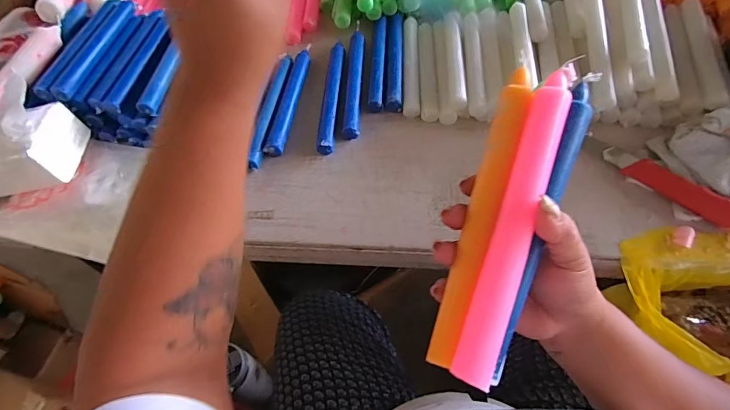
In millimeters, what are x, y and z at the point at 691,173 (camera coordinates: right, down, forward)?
(350, -34, 442)

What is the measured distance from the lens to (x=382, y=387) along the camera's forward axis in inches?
20.58

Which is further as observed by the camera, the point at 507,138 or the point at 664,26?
the point at 664,26

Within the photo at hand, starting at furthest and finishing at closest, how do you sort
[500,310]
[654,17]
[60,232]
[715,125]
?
1. [654,17]
2. [60,232]
3. [715,125]
4. [500,310]

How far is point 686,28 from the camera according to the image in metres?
0.529

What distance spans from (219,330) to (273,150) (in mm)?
283

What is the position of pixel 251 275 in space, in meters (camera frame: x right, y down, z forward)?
(-0.295, 0.183, 1.073)

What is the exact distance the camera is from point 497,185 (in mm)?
268

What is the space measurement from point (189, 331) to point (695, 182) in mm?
509

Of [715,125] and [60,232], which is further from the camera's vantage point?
[60,232]

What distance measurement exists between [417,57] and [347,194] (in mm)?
237

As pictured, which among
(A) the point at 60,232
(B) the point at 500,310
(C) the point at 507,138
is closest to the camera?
(B) the point at 500,310

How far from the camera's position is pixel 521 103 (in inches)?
10.75

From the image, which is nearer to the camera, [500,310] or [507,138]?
[500,310]

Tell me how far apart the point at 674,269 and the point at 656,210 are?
6.6 cm

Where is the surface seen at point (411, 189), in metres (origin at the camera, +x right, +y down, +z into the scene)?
(0.055, -0.018, 0.482)

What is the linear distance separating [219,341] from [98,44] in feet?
1.655

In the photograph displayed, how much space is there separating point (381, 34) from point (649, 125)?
1.237 feet

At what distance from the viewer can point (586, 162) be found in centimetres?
48.3

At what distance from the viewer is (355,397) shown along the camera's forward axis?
0.506 m

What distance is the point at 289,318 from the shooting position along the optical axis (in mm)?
623

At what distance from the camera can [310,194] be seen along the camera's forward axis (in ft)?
1.619

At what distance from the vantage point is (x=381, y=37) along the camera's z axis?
0.614m
